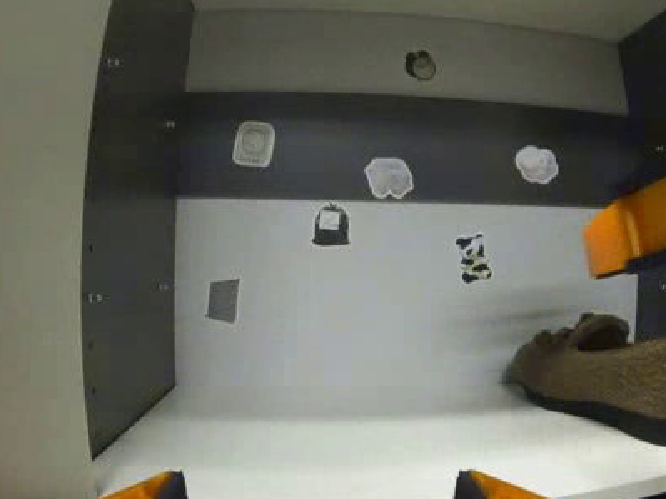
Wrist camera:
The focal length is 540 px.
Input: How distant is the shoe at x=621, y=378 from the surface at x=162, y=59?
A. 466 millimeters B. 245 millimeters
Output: A
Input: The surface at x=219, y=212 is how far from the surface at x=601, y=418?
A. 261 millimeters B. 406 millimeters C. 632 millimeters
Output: B
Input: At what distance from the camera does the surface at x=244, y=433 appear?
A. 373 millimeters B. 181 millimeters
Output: A
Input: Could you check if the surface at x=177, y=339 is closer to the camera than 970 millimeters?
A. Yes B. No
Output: A
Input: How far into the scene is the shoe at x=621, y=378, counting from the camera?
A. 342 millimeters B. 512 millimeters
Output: A
